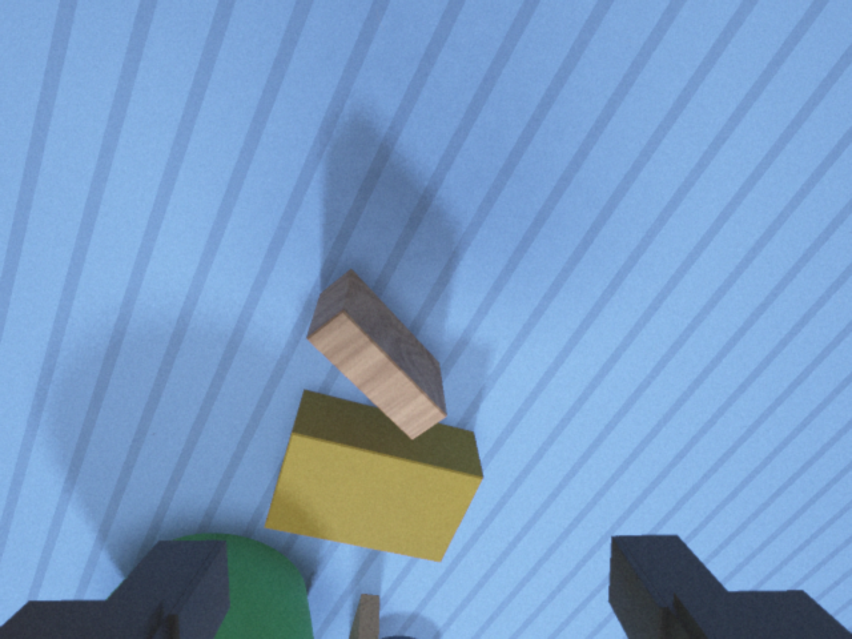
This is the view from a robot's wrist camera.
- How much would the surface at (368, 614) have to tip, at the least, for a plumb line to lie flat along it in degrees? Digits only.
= 1
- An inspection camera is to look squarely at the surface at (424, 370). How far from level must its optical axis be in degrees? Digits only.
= 0
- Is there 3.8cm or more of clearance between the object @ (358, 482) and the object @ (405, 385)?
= nope
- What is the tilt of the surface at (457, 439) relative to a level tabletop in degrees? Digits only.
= 90
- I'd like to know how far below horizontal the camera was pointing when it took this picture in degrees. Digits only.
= 64
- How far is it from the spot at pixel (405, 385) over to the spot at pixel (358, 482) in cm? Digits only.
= 6.6
